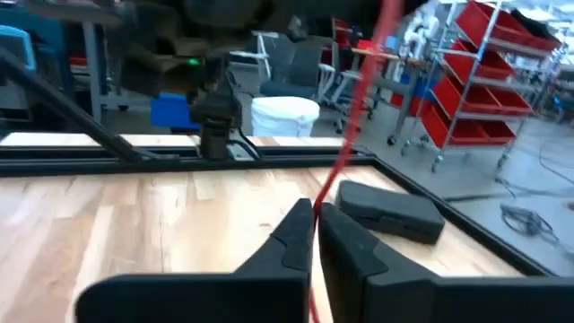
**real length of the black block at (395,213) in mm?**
around 156 mm

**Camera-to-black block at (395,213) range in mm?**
Around 424 mm.

